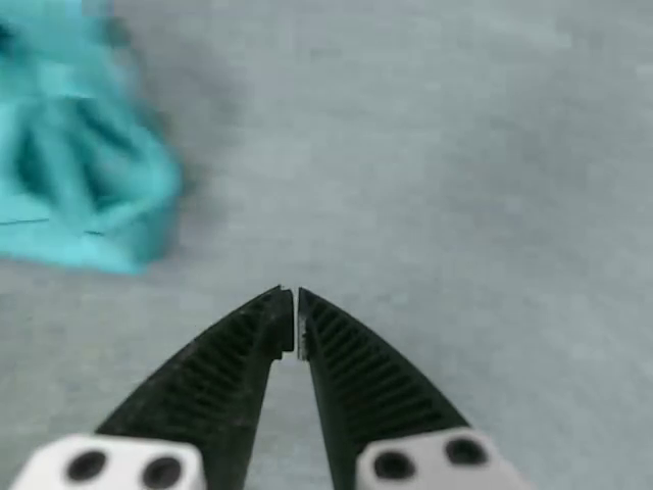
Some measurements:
Operator: I'm trying to figure out if the point at column 572, row 185 or the point at column 188, row 131 is closer to the camera. Which?
Robot: The point at column 188, row 131
Operator: distance camera the point at column 417, row 106
No need to be exact.
Robot: 26 centimetres
Operator: Where along the depth axis is the point at column 548, row 239, counting from the camera? No need to be exact.
Robot: 29 centimetres
Operator: Work out how far the point at column 315, row 141 is from the camera's viewpoint. No need to be exact.
Robot: 25 centimetres
Operator: What's the camera depth reading for the point at column 222, row 209? No need to be exact.
Robot: 25 centimetres
